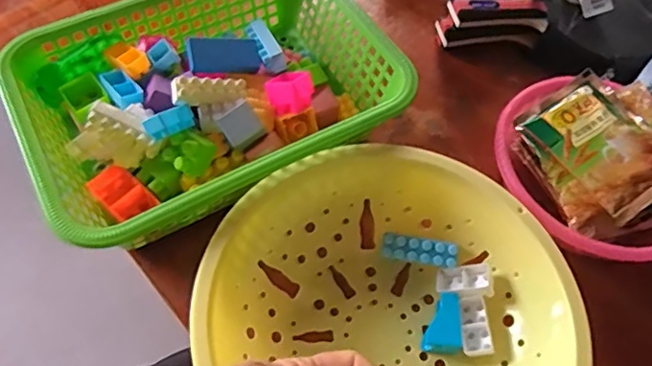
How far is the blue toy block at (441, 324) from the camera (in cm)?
42.1
